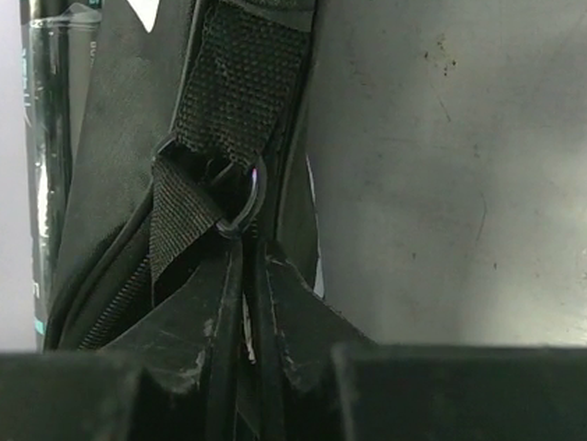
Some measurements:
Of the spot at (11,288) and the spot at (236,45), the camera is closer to the spot at (236,45).
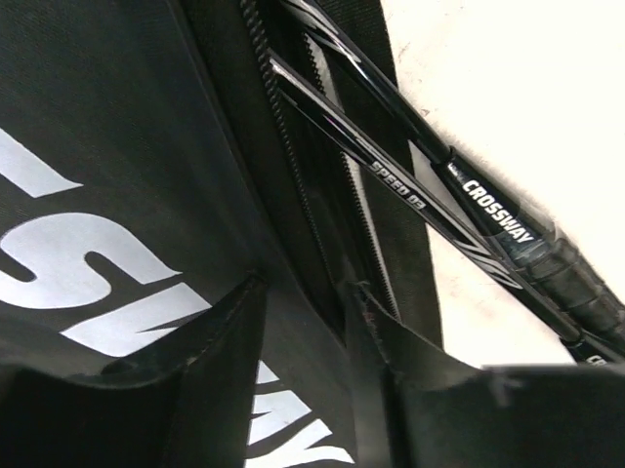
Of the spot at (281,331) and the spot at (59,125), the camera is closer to the spot at (59,125).
